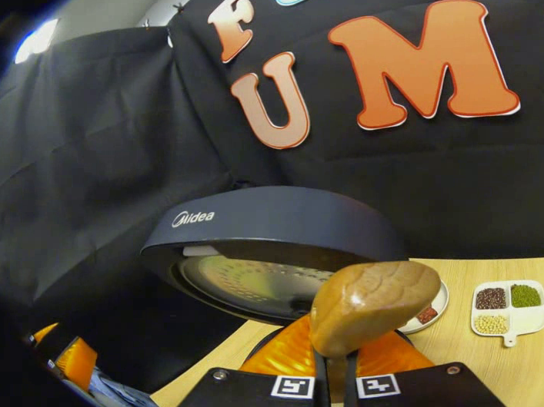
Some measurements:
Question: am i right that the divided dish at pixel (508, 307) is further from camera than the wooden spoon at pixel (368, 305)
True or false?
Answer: true

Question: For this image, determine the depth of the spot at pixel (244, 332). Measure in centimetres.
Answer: 52 cm from the camera.

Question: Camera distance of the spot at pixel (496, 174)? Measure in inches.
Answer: 14 in.

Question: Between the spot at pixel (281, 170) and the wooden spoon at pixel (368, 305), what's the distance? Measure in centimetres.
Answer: About 73 cm.

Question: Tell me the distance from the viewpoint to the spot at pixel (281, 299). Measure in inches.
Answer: Approximately 9 in.

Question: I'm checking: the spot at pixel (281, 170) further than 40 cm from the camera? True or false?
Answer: true

